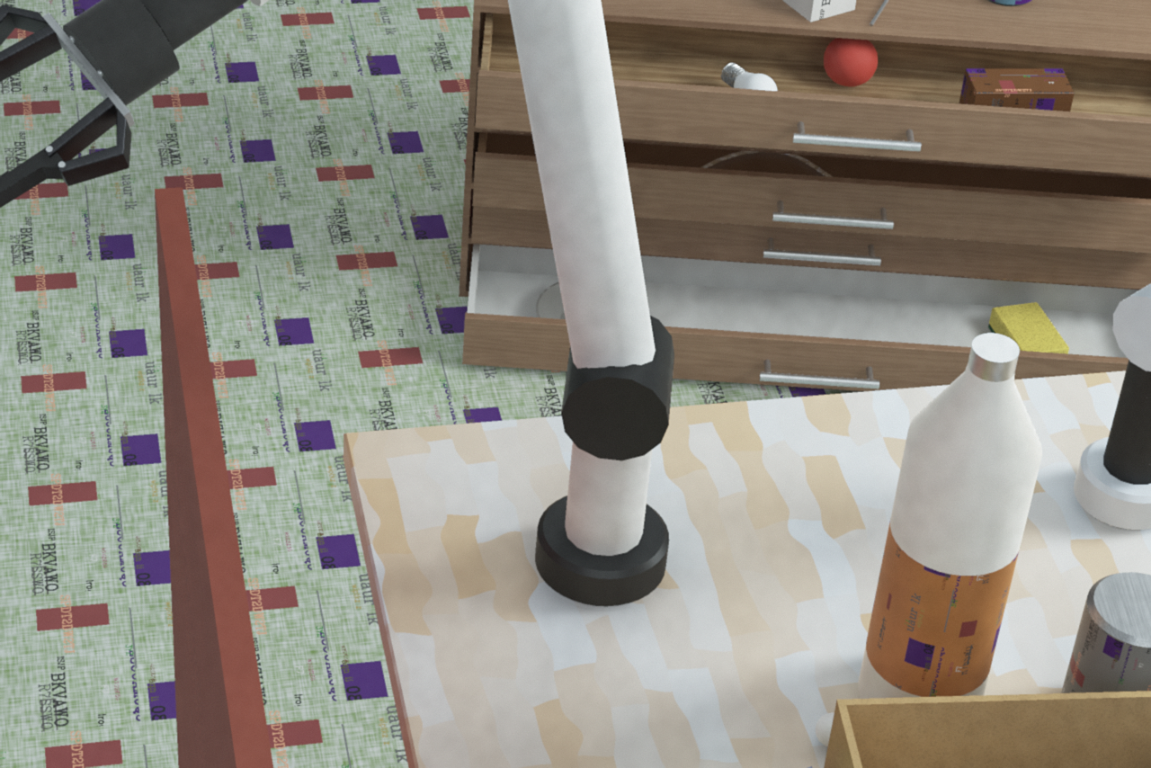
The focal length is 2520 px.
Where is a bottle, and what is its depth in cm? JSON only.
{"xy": [953, 534], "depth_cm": 163.8}
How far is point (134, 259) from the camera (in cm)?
327.4
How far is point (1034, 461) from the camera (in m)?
1.627
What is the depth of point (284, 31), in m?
3.742
